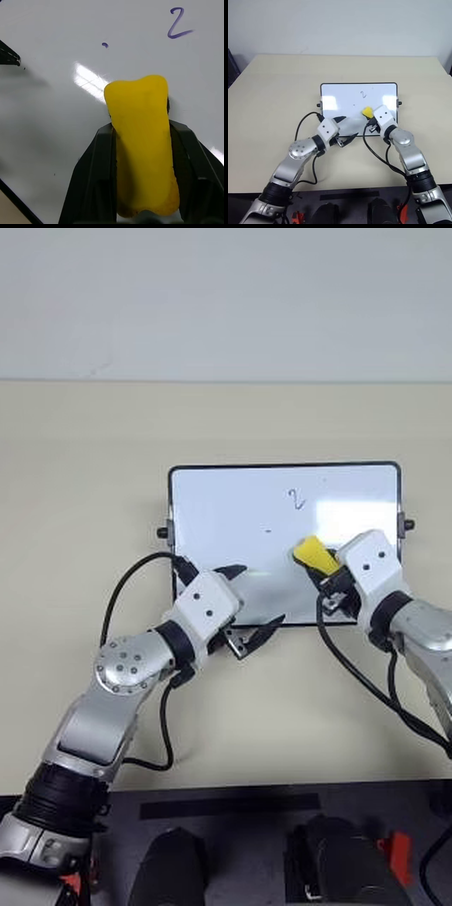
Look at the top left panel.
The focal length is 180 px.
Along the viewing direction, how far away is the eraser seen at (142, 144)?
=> 8.6 centimetres
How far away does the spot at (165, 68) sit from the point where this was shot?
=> 12.7 centimetres
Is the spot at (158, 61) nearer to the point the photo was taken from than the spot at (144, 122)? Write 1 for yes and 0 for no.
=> 0
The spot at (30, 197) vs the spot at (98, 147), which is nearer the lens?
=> The spot at (98, 147)
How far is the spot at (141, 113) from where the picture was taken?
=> 9.1 centimetres
